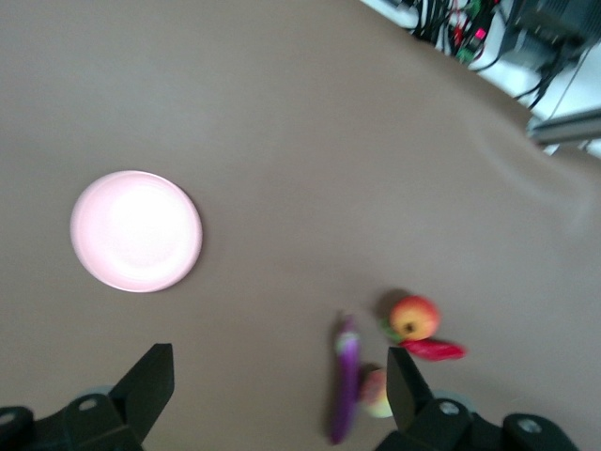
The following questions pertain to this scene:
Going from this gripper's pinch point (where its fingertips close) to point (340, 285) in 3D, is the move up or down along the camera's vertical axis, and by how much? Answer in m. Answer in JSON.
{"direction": "down", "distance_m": 0.039}

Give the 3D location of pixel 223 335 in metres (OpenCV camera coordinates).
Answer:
(-0.142, 0.190, 0.649)

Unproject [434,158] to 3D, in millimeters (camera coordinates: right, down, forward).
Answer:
(235, -128, 652)

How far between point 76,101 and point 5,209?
21.0 centimetres

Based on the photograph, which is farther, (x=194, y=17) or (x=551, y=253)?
(x=551, y=253)

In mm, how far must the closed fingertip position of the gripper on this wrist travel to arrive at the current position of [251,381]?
552

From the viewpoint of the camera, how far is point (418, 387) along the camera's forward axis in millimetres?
117

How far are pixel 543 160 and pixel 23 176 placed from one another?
35.60 inches

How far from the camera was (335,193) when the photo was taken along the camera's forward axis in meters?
0.640

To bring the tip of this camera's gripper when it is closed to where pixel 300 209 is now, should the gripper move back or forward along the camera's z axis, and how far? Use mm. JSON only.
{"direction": "forward", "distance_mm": 473}

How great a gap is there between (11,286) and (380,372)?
64.9 centimetres

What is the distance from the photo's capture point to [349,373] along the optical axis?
0.646m

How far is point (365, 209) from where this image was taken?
0.650 meters

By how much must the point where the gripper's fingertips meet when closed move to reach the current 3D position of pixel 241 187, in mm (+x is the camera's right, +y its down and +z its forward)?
(-95, -134, 457)

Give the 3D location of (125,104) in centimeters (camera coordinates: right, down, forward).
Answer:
(-28.8, -20.2, 58.5)

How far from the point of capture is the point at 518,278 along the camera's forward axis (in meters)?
0.700

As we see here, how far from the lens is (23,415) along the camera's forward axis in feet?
0.318

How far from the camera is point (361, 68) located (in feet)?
2.029

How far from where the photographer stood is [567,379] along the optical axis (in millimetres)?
739

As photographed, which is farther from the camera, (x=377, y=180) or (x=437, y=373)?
(x=437, y=373)

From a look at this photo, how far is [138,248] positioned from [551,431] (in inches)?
24.32

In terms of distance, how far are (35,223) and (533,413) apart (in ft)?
3.285

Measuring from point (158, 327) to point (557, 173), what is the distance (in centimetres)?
78.5

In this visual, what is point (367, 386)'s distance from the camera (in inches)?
25.59
